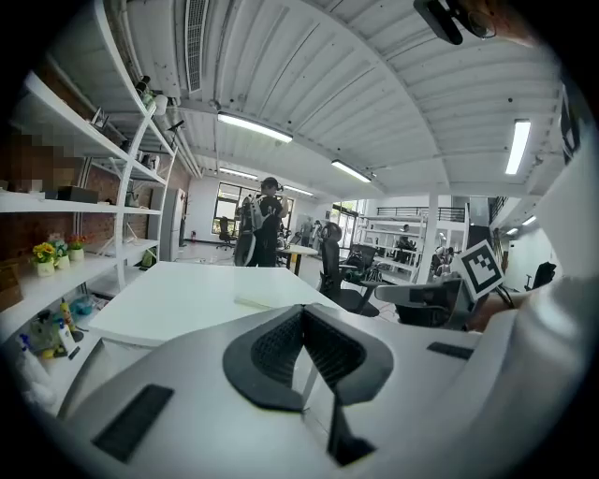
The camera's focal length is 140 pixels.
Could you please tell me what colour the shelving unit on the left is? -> The shelving unit on the left is white.
What's the spatial distance between the surface at (x=241, y=246) and the person at (x=267, y=220) in meters? -> Measured point to point, the surface at (x=241, y=246) and the person at (x=267, y=220) are 0.47 m apart.
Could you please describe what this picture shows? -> A wide-angle view past dark gripper fingers shows a bright workspace with a white table, shelves holding potted flowers on the left, office chairs, and a person standing in the background.
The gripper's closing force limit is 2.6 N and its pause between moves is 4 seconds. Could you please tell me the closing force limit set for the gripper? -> The gripper's closing force limit is 2.6 N.
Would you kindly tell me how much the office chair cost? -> The photo can't show its price.
Along the optical axis, what's the offset from the person at (x=267, y=220) to the surface at (x=212, y=191) in meters? -> In this image, the surface at (x=212, y=191) is behind the person at (x=267, y=220) by roughly 2.98 m.
